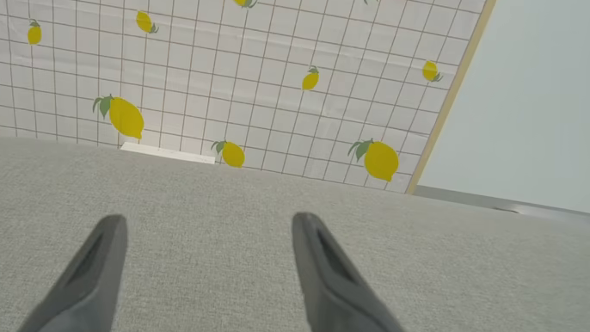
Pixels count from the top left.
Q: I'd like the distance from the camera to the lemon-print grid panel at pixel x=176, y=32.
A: Close to 83 cm.
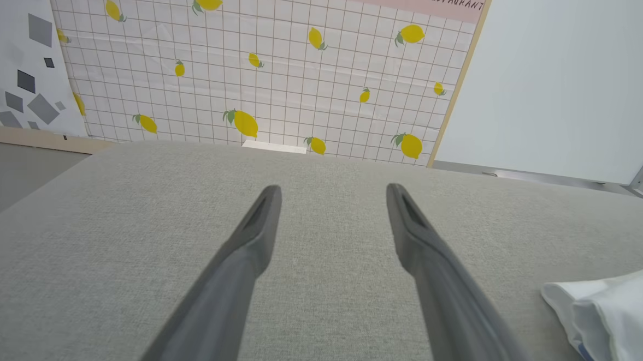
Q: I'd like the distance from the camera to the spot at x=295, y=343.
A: Close to 18 cm.
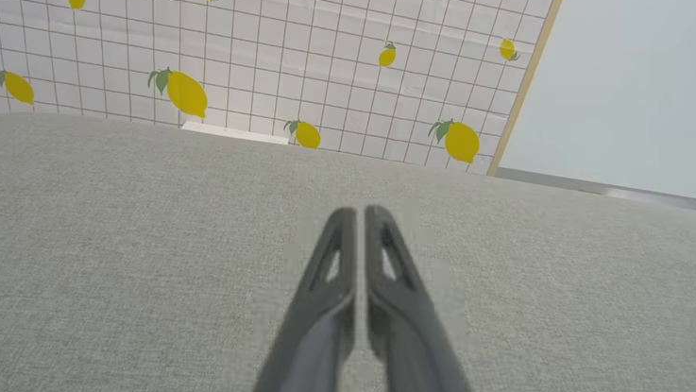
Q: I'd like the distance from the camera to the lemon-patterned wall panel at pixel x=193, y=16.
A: Close to 85 cm.
